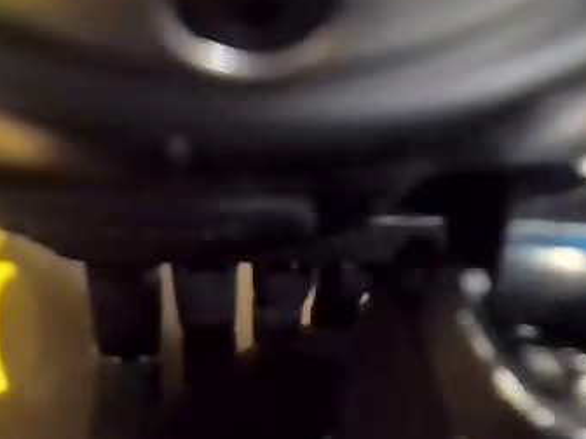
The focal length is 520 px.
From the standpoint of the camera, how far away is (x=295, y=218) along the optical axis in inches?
2.65

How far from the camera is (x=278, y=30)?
0.059m

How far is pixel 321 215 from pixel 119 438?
6.2 centimetres

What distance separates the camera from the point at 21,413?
100 mm

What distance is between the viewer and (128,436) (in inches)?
3.65

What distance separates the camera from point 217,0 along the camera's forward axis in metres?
0.056

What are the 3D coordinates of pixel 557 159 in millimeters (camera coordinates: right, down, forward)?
(23, -5, 49)

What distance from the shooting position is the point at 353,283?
11.6 cm

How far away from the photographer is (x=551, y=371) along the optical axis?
5.2 centimetres

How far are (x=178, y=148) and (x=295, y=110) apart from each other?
0.041 feet

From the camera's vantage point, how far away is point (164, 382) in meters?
0.107

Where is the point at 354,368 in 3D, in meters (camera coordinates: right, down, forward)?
(0.008, 0.020, 0.069)

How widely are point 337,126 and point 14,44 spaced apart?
0.033 m

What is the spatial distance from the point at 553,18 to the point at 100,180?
0.145 feet

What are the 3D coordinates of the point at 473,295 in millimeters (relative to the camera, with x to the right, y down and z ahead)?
(19, 8, 57)

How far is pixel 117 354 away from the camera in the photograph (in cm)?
10.9

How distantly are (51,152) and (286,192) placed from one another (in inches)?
1.03

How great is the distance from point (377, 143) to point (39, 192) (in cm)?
3.9
